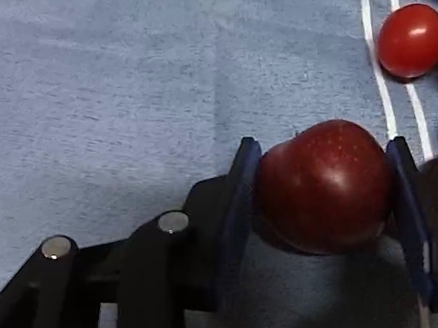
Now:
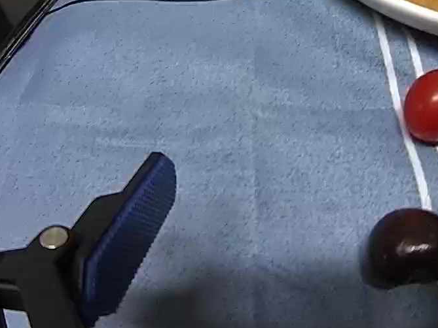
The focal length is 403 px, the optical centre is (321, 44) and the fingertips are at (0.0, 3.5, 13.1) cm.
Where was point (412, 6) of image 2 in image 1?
out of view
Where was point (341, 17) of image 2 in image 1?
out of view
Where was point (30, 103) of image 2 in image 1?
out of view
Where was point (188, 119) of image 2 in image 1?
[144, 23]
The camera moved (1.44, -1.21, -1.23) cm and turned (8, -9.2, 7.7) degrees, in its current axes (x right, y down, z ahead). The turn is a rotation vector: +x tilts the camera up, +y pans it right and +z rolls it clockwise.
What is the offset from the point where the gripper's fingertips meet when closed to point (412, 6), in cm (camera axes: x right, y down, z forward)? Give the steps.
In image 1: out of view, so can't triangulate
Depth ≈ 17.3 cm
Right of the camera = (x - centre x) * depth / focal length = (412 - 321) * 17.3 / 403 = 3.9 cm
Down from the camera = (y - centre y) * depth / focal length = (6 - 44) * 17.3 / 403 = -1.6 cm
From the fingertips = (right, down, depth) - fingertips = (3.9, -1.6, 17.3) - (0.0, 3.5, 13.1) = (3.9, -5.1, 4.2) cm
Is that point where the fingertips would close? no
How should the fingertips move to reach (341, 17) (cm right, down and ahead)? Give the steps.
In image 1: out of view, so can't triangulate
Depth ≈ 20.3 cm
Right of the camera = (x - centre x) * depth / focal length = (341 - 321) * 20.3 / 403 = 1.0 cm
Down from the camera = (y - centre y) * depth / focal length = (17 - 44) * 20.3 / 403 = -1.4 cm
From the fingertips = (right, down, depth) - fingertips = (1.0, -1.4, 20.3) - (0.0, 3.5, 13.1) = (1.0, -4.9, 7.2) cm
Is that point where the fingertips would close? no
